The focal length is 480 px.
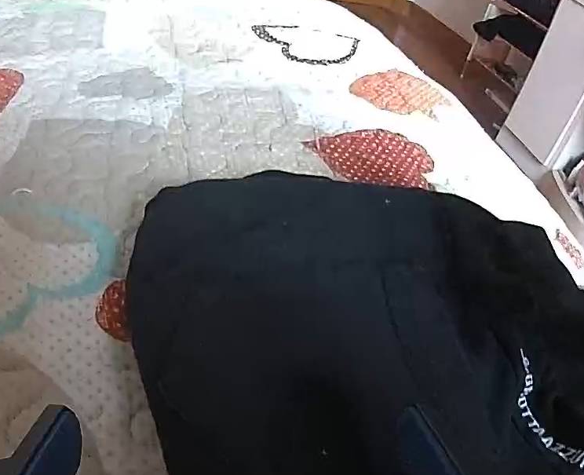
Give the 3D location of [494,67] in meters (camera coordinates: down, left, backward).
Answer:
(-0.830, -0.990, -2.138)

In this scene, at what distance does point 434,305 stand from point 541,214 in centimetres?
22.8

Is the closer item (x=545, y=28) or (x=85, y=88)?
(x=85, y=88)

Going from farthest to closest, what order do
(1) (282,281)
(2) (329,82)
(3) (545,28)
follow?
(3) (545,28)
(2) (329,82)
(1) (282,281)

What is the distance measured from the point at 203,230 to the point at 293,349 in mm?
67

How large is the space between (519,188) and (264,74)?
0.746ft

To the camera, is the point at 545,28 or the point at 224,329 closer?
the point at 224,329

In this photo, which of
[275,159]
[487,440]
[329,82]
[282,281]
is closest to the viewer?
[487,440]

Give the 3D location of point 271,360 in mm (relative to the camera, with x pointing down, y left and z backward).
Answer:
(40, 6, -156)

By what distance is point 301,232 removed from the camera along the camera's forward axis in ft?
0.657

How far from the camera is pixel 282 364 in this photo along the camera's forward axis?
15.5 cm

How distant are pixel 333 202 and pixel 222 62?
0.236m

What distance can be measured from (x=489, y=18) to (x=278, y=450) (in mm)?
2391

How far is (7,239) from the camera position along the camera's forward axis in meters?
0.208

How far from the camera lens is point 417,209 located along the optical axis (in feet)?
0.721

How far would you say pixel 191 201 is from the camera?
0.213 metres

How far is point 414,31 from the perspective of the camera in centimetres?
263.2

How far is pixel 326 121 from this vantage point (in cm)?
35.0

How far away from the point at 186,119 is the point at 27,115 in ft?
0.356

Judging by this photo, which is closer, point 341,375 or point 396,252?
point 341,375

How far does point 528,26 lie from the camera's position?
1.800 metres

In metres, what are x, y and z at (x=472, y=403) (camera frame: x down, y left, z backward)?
(0.056, -0.064, -0.156)

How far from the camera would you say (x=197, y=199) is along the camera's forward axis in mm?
213
